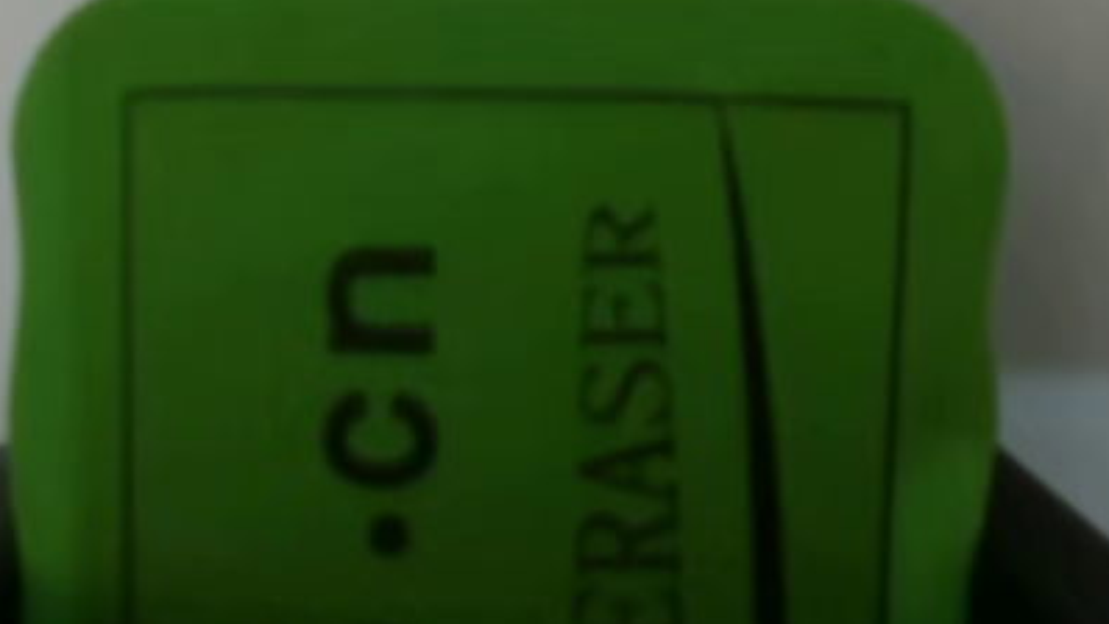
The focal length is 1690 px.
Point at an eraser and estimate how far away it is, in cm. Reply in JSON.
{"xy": [508, 360], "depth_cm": 9.4}
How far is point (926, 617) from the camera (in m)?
0.096
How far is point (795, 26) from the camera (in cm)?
9.4
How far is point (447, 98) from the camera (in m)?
0.093
